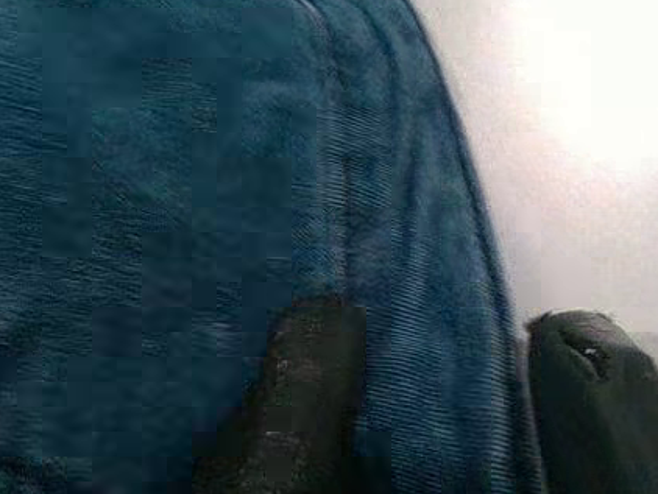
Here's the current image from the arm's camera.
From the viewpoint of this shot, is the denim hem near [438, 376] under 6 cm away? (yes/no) No
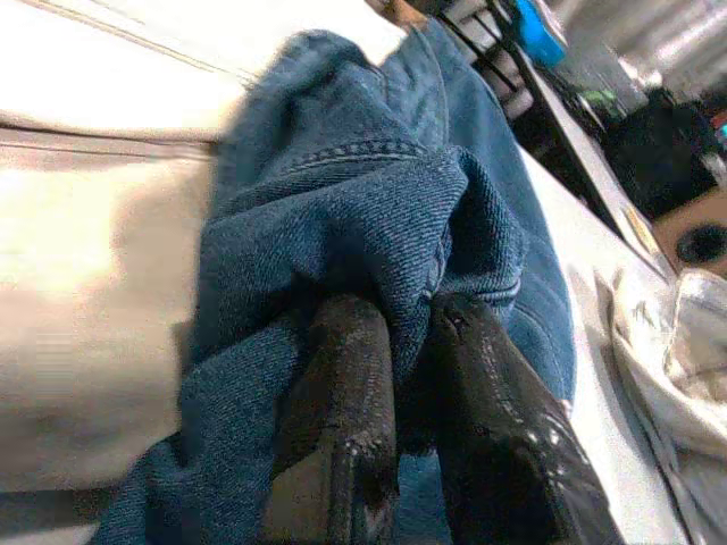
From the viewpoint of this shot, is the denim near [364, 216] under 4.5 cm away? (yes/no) No
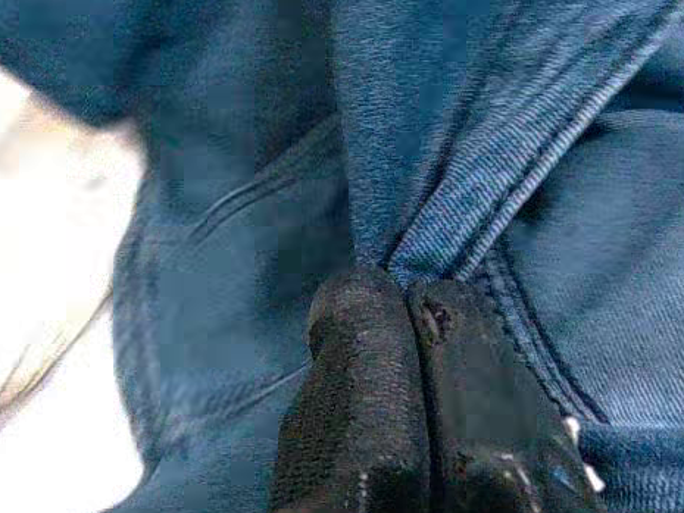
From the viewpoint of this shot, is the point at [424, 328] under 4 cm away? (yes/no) No
